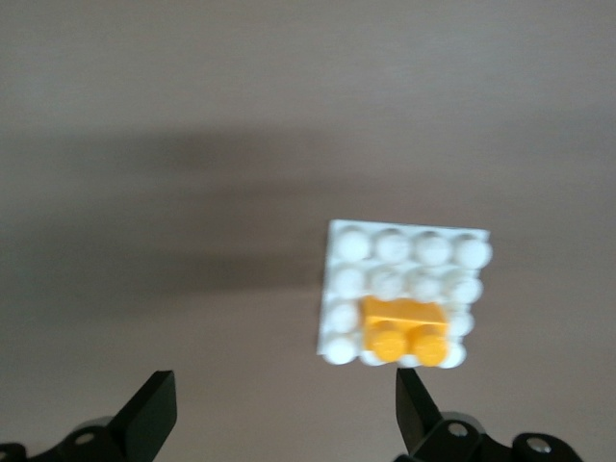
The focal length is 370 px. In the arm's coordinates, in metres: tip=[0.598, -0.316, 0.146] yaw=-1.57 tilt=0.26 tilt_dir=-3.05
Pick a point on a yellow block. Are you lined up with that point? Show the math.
Yellow block: pixel (402, 326)
Going straight down, the gripper lands at: (293, 247)
Offset right in the image ≈ 0.083 m
Offset up in the image ≈ -0.051 m
Image right, in the arm's axes = (cos(yaw), sin(yaw)) = (cos(-1.57), sin(-1.57)) = (0.001, -1.000)
Image up, in the arm's axes = (-sin(yaw), cos(yaw)) = (1.000, 0.001)
Move = offset right × image right + offset up × image up = 0.083 × (0.001, -1.000) + (-0.051) × (1.000, 0.001) = (-0.051, -0.083) m
New position = tip + move = (0.598, -0.316) + (-0.051, -0.083) = (0.547, -0.399) m
Distance to move = √((-0.051)² + (-0.083)²) = 0.097 m
Lined up (within 0.02 m)? 0.097 ≥ 0.02, so no
